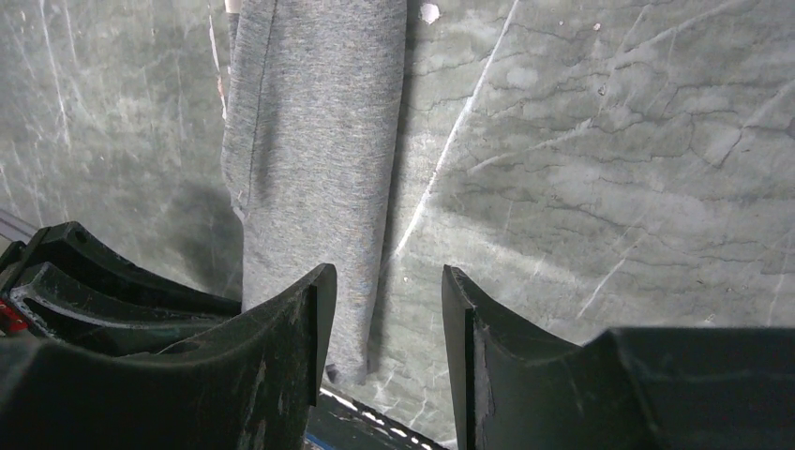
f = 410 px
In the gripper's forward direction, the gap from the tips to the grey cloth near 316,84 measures 2.8 inches.
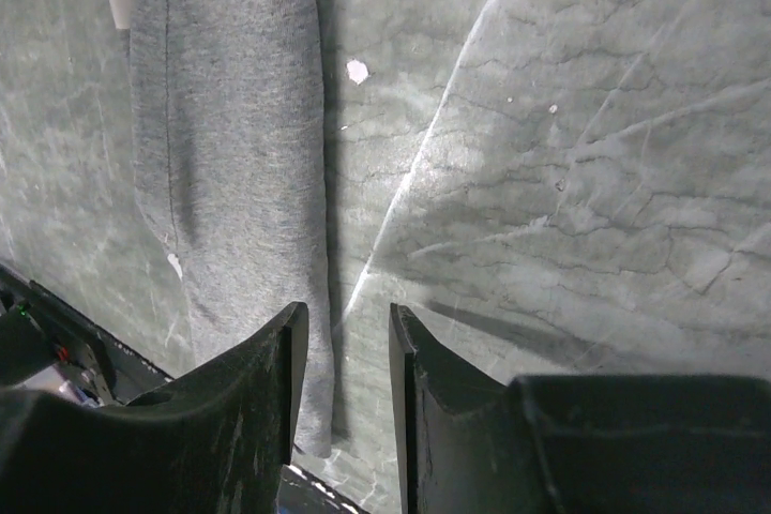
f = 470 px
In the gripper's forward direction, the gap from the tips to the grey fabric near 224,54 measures 2.3 inches.
